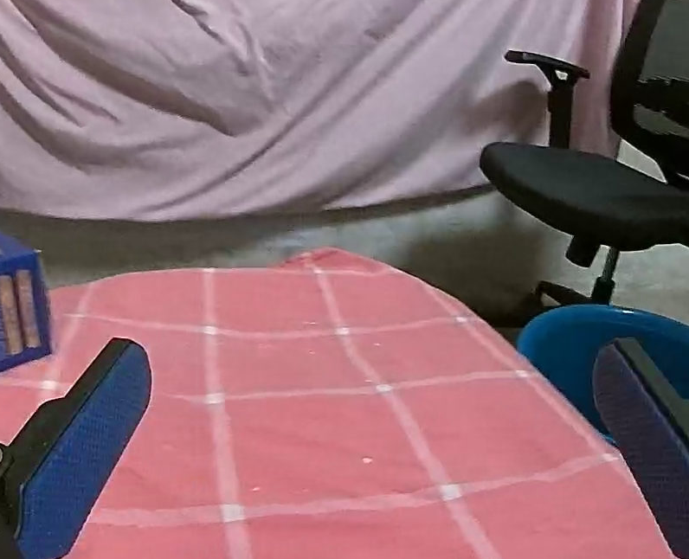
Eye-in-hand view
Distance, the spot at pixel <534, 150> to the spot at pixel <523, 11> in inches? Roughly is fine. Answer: 14 inches.
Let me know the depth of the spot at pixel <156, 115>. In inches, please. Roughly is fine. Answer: 42 inches.
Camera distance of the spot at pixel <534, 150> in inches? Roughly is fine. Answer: 43 inches.
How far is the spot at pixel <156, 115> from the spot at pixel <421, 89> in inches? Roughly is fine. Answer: 24 inches.
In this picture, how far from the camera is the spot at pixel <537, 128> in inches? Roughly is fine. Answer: 49 inches.
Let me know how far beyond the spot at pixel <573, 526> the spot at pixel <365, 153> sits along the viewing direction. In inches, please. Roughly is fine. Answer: 38 inches.
